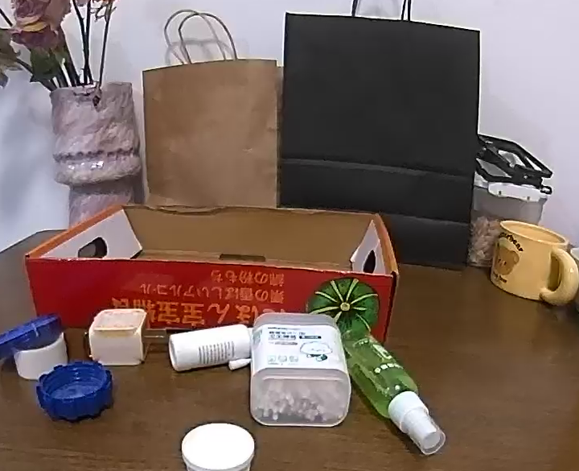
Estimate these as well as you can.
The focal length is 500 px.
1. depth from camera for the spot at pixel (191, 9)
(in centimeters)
70
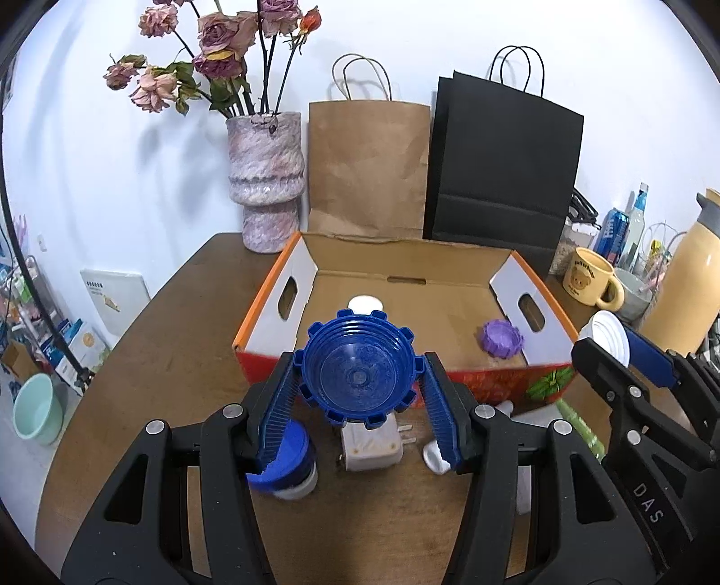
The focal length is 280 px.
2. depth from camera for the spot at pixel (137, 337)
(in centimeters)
28
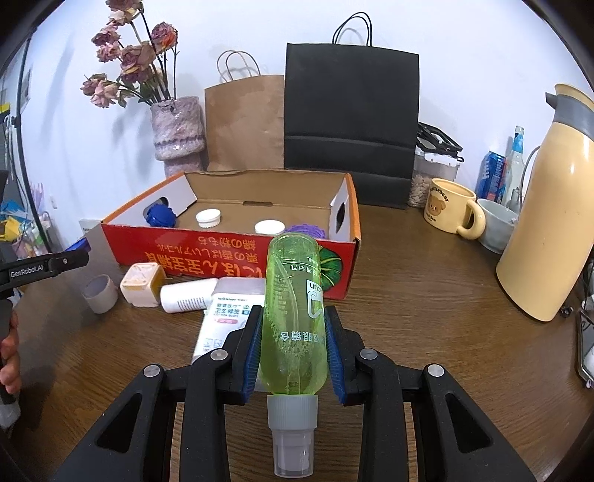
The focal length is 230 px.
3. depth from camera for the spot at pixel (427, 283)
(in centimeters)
24
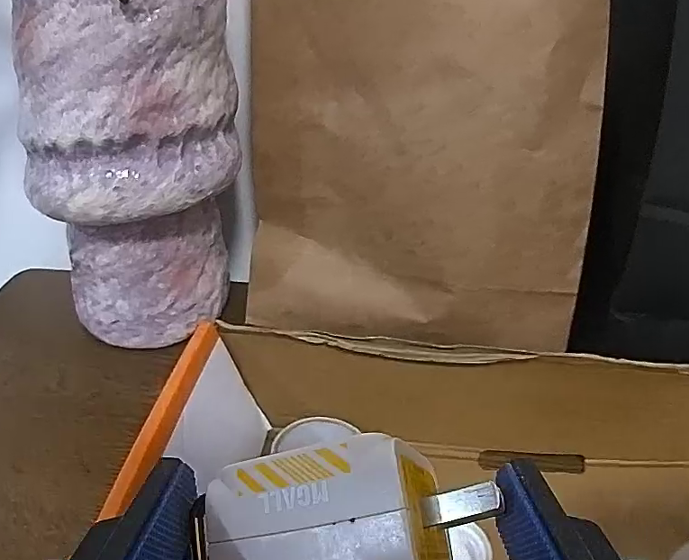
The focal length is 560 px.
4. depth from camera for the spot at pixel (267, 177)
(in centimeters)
33
